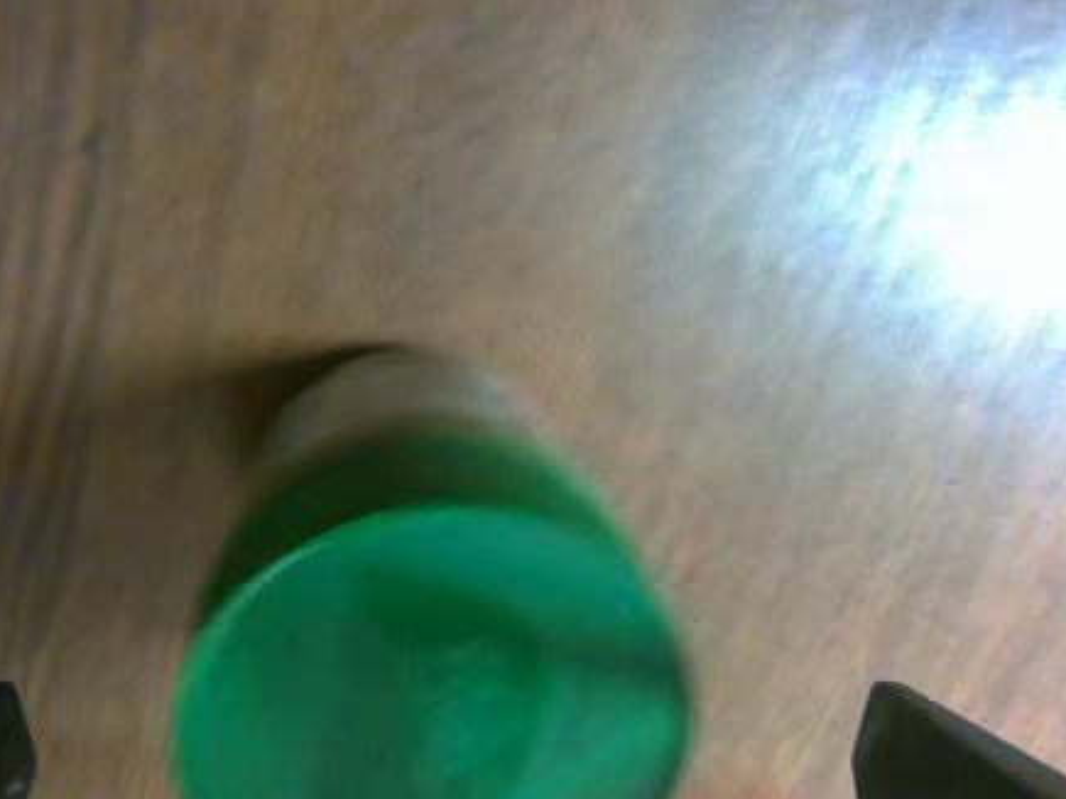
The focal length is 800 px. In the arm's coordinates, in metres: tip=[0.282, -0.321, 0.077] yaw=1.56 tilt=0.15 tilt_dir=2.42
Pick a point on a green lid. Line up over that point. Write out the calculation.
Green lid: at (434, 658)
Going straight down, the gripper lands at: (446, 705)
Offset right in the picture: about -0.001 m
Offset up in the picture: about 0.006 m
Picture right, in the arm's axes = (cos(yaw), sin(yaw)) = (cos(1.56), sin(1.56)) = (0.011, 1.000)
Picture up, in the arm's axes = (-sin(yaw), cos(yaw)) = (-1.000, 0.011)
Move = offset right * picture right + offset up * picture up = -0.001 * (0.011, 1.000) + 0.006 * (-1.000, 0.011) = (-0.006, -0.001) m
Goal = tip + move = (0.282, -0.321) + (-0.006, -0.001) = (0.276, -0.322) m
Length of the move = sqrt((-0.006)^2 + (-0.001)^2) = 0.006 m
Lined up to begin with (within 0.02 m)? 0.006 < 0.02, so yes
